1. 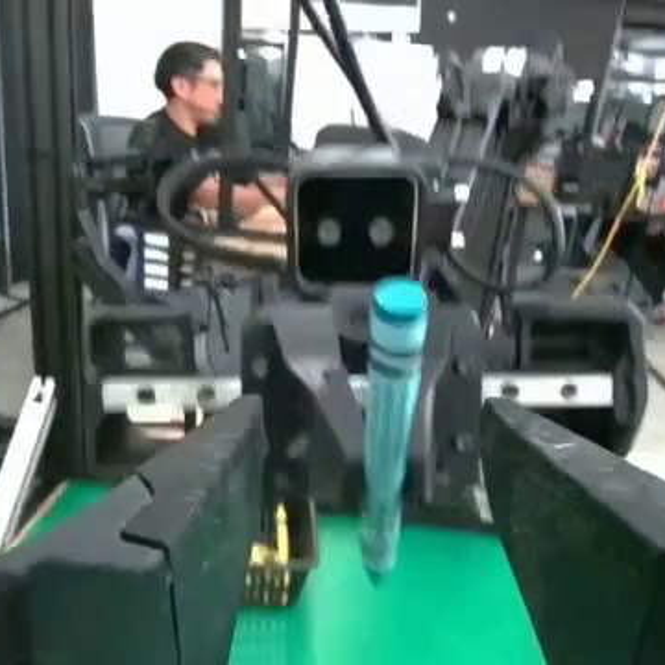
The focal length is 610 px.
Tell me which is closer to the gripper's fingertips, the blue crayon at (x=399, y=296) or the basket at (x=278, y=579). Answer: The blue crayon.
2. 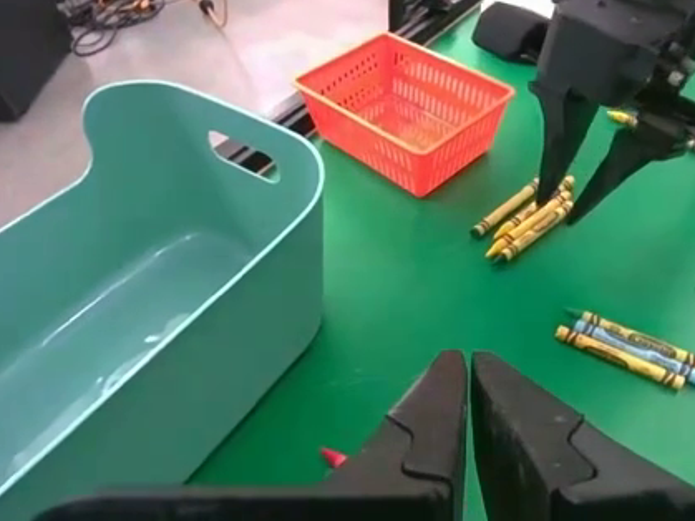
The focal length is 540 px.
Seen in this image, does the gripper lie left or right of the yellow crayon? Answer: Left.
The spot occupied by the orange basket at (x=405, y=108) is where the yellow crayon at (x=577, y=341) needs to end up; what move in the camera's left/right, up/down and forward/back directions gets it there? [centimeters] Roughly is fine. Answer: Left 11 centimetres / up 20 centimetres / forward 17 centimetres.
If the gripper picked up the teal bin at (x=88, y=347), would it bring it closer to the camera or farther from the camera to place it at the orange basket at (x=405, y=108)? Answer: Farther.
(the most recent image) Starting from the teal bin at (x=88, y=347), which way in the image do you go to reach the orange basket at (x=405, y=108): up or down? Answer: Up.
